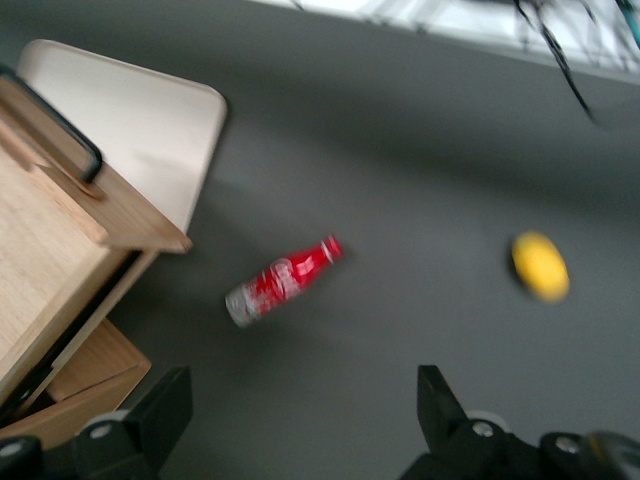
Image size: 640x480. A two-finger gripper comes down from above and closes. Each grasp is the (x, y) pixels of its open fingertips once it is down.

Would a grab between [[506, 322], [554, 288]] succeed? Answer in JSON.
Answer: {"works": false, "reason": "finger_hits_object"}

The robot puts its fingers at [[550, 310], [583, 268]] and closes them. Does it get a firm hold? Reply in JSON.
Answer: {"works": false, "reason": "slips"}

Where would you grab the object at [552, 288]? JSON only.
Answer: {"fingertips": [[513, 280], [562, 254]]}

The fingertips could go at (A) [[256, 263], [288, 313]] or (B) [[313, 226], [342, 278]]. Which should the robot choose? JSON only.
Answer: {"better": "A", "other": "off_balance"}

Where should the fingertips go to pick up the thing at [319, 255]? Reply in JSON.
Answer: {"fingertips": [[270, 261], [295, 301]]}

